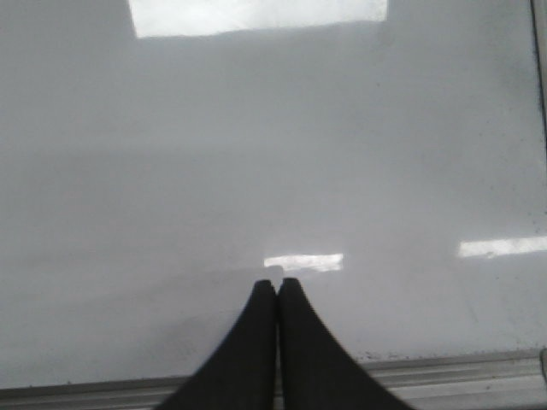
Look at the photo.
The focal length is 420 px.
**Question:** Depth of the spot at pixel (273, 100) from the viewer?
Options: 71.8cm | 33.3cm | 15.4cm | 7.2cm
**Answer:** 15.4cm

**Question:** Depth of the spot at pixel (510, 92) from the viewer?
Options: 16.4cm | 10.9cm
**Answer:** 16.4cm

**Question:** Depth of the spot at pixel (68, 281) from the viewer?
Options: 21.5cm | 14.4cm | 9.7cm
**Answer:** 14.4cm

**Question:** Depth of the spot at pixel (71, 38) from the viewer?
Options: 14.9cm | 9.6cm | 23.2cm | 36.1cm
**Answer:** 14.9cm

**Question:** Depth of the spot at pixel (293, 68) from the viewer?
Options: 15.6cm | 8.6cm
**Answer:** 15.6cm

